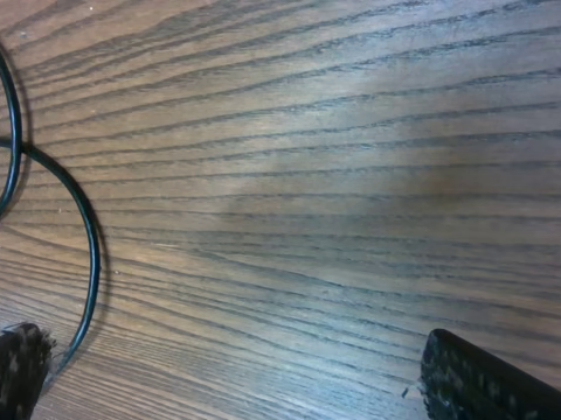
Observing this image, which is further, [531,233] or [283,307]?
[283,307]

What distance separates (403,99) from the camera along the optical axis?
0.13m

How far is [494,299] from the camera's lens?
0.14m

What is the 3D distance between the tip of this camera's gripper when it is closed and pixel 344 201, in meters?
0.07

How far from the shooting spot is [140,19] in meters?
0.15

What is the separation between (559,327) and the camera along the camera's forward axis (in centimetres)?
13.7

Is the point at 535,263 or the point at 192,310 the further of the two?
the point at 192,310

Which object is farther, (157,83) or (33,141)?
(33,141)

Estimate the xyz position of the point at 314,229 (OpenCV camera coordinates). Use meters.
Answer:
(0.013, 0.008, 0.155)

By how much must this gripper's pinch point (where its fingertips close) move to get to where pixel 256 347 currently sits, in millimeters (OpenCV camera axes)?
(-1, 29, 82)

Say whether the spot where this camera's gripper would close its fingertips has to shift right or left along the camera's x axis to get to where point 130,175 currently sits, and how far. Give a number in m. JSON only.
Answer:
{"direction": "left", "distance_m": 0.062}

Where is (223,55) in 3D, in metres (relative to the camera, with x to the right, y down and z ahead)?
(-0.023, -0.062, 0.149)

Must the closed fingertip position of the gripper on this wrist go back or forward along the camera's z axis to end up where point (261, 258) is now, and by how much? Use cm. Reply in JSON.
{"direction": "forward", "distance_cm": 7.0}

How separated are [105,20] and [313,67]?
97 millimetres

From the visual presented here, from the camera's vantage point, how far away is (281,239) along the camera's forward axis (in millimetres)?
160

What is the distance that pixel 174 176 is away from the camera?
0.17 meters

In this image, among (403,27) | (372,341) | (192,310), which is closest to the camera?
(403,27)

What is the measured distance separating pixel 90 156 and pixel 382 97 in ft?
0.45

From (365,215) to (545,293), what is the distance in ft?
0.21

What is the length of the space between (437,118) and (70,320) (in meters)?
0.22

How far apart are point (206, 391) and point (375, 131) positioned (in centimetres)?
15.1

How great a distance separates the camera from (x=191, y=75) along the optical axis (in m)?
0.15

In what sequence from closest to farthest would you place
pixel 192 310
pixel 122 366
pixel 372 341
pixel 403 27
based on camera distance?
1. pixel 403 27
2. pixel 372 341
3. pixel 192 310
4. pixel 122 366

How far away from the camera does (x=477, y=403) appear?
3.12 inches

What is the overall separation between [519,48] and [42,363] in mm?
161

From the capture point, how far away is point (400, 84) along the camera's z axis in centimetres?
13.4

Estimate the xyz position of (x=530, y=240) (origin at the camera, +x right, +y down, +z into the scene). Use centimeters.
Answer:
(8.2, 1.0, 13.4)
